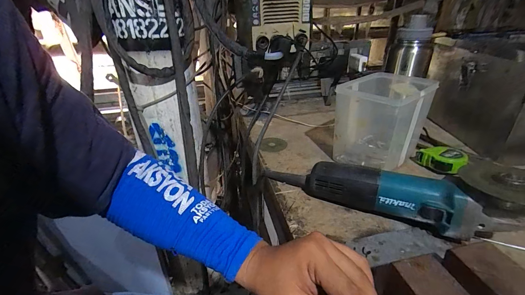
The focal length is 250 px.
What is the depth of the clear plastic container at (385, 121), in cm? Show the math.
Opposite edges: (336, 88), (437, 88)
True size ≈ 20.3 cm
Size in the image = 437 - 336 = 101 px
Depth = focal length * true size / size in the image = 250 * 20.3 / 101 = 50.2 cm
